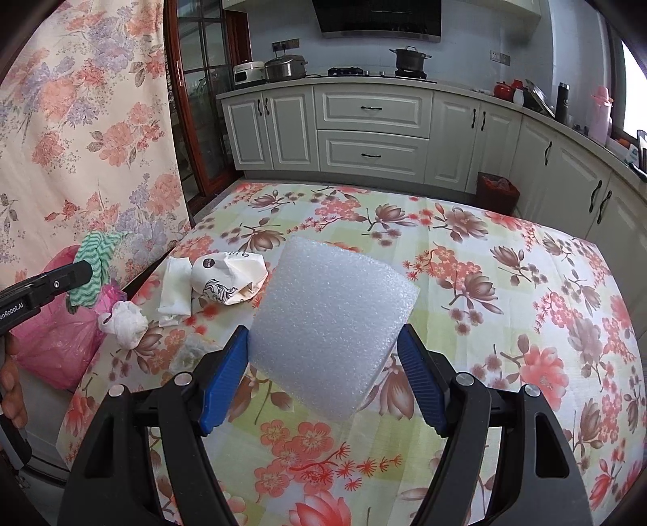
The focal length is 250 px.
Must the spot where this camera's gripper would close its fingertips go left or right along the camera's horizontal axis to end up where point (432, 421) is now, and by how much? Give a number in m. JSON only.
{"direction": "right", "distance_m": 0.035}

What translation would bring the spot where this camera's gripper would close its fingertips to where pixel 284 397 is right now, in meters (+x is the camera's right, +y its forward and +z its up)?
(-0.036, 0.063, -0.075)

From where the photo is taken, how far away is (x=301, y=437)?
166mm

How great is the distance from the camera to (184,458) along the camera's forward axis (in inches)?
1.58

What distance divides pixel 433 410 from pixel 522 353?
0.699ft

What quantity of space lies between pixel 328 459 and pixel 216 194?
2.108 m

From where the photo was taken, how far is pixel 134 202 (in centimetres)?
50.2

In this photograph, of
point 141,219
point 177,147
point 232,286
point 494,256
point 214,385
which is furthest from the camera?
point 177,147

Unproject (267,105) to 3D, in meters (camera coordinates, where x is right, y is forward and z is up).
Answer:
(-0.406, 1.454, 1.139)

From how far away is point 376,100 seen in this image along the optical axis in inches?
49.03

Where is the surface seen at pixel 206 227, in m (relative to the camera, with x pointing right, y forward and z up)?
(-0.202, 0.387, 0.068)

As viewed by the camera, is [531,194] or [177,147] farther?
[177,147]

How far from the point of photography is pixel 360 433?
164 mm

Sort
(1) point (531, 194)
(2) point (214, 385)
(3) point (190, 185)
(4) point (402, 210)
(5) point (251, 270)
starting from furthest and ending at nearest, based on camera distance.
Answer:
(3) point (190, 185) > (1) point (531, 194) > (4) point (402, 210) > (5) point (251, 270) > (2) point (214, 385)

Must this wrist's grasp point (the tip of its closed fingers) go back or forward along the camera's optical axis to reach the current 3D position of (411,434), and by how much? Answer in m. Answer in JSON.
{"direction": "forward", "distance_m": 0.029}

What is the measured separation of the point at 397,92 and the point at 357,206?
127.5 centimetres

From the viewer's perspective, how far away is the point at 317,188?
0.445 meters

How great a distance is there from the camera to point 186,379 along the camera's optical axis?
0.070 metres

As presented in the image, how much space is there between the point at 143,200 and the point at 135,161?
114 millimetres

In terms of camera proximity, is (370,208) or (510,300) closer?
(510,300)

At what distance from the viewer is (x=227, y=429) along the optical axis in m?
0.170

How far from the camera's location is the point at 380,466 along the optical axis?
0.143 meters

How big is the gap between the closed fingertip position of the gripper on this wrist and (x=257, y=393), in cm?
11.6

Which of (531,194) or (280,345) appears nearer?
(280,345)

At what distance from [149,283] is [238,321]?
0.586ft

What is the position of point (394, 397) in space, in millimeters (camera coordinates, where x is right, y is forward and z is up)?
(58, 184, -109)

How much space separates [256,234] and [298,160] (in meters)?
1.550
